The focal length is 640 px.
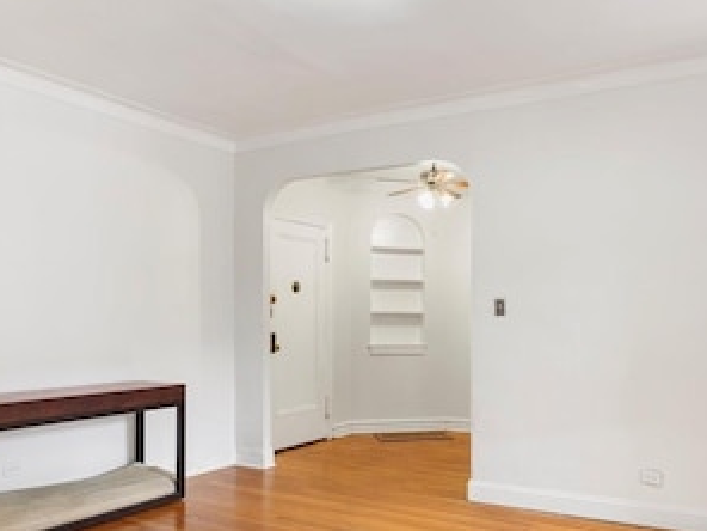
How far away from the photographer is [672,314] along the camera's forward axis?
3.51 m

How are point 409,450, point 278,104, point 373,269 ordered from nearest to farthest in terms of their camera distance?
point 278,104 → point 409,450 → point 373,269

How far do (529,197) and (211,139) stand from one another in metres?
2.71

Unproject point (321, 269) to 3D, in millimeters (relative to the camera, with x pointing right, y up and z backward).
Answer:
(-288, -67, -6618)

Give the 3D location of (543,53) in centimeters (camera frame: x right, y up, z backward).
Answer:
(109, 118, -363)

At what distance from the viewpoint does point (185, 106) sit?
190 inches

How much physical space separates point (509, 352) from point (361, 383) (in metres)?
3.04

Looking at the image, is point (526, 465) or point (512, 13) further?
point (526, 465)

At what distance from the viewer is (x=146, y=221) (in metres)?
4.94

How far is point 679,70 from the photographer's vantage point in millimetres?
3609

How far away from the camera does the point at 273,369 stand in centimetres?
606

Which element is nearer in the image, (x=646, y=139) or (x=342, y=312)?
(x=646, y=139)

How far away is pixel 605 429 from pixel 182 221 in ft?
11.5

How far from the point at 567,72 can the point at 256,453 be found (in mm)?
3747

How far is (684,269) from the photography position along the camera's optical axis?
3.50 m

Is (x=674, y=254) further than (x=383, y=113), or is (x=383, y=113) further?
(x=383, y=113)

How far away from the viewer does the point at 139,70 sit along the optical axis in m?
4.15

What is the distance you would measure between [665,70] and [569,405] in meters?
2.07

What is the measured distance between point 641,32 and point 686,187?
90cm

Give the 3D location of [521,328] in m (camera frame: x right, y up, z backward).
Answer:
(1.12, -0.43, -4.06)

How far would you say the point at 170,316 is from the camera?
199 inches

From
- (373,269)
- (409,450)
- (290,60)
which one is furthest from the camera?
(373,269)

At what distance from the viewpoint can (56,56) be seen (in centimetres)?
398
